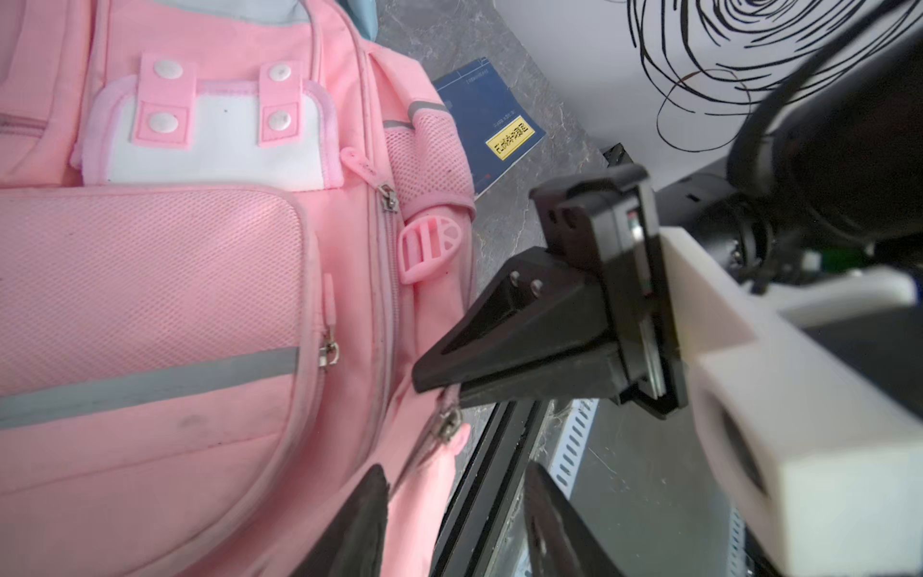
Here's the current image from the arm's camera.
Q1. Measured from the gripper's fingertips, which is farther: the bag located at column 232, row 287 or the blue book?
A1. blue book

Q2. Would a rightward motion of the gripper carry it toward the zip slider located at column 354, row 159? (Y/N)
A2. N.

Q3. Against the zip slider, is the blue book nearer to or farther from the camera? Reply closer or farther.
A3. farther

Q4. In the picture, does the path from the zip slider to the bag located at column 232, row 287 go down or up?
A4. down

